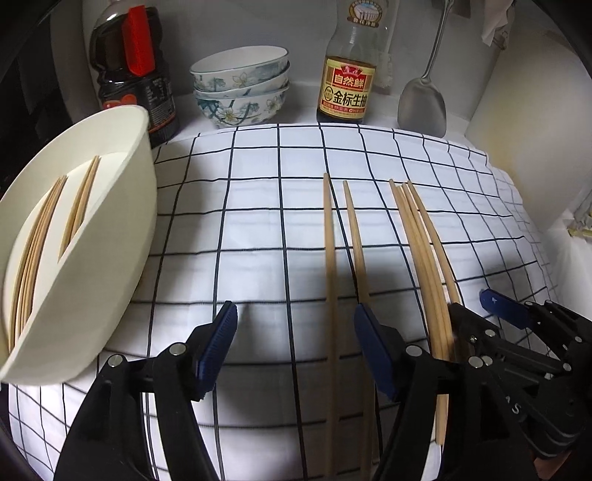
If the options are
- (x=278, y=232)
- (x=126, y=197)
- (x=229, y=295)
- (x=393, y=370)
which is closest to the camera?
(x=393, y=370)

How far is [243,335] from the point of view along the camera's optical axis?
0.127 metres

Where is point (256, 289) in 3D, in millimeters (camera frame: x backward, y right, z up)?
(-144, -26, -27)

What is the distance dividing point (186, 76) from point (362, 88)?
0.256 metres

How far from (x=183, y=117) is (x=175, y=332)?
1.029 feet

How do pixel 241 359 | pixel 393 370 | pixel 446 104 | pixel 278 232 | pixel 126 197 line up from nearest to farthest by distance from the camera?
pixel 393 370 → pixel 126 197 → pixel 241 359 → pixel 278 232 → pixel 446 104

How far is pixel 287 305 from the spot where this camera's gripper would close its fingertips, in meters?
0.011

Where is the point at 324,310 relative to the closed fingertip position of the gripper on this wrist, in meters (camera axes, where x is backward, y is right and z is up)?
(-0.010, 0.018, -0.006)

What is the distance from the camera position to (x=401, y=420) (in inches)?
1.74

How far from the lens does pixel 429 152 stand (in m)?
0.242

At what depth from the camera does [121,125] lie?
0.525ft

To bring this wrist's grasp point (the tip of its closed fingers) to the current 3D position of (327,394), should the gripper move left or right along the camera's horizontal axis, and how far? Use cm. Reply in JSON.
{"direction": "right", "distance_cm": 1.8}

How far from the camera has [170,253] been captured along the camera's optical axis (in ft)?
0.504

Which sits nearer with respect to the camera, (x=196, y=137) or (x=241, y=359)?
(x=241, y=359)

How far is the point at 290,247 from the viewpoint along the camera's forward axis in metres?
0.164

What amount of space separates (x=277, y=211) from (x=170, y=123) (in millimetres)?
208

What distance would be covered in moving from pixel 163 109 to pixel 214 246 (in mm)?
207

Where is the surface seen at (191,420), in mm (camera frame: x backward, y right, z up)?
(-43, -28, -47)

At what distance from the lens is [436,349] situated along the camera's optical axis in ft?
0.407

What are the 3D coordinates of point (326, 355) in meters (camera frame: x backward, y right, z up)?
(-0.125, 0.018, -0.065)

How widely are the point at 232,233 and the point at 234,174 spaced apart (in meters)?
0.068

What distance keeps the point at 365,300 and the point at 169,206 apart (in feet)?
0.579

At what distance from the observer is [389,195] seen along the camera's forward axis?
205mm

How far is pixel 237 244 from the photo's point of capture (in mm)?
162

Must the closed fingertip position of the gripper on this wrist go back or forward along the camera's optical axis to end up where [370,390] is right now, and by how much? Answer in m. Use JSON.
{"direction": "back", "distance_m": 0.018}

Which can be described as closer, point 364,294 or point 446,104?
point 364,294

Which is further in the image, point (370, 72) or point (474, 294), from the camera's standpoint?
point (370, 72)
